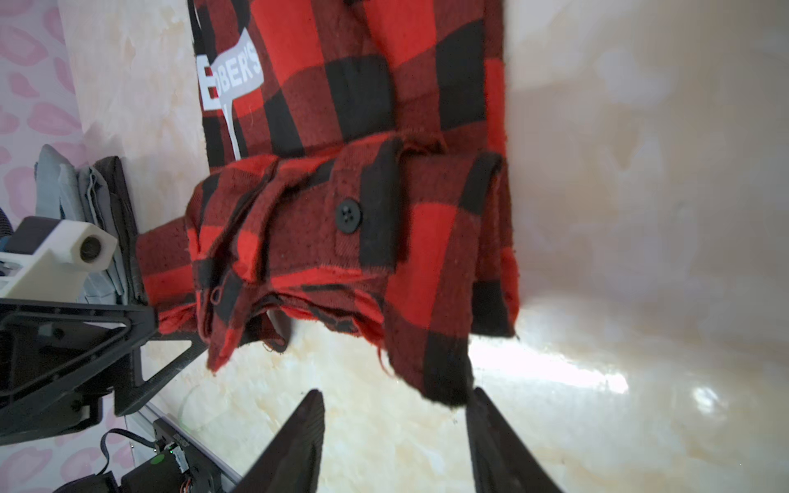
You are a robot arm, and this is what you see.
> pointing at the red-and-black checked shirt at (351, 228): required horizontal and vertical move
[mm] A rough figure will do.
Left 14 mm, up 46 mm.
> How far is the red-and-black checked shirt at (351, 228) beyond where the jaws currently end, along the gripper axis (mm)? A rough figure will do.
35 mm.
